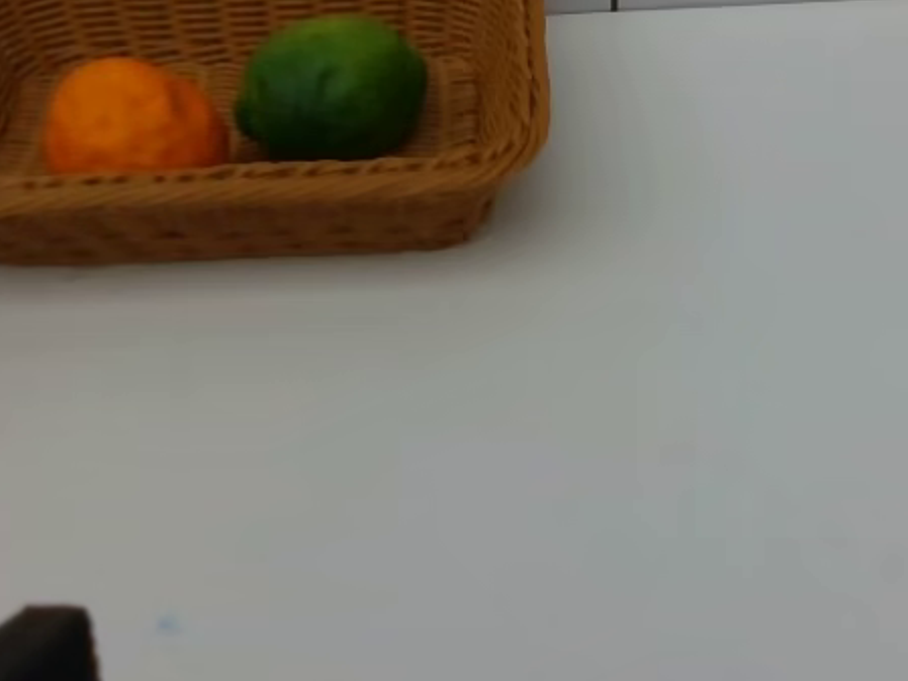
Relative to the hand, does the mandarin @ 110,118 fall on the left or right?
left

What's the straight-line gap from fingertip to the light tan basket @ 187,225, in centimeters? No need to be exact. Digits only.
43

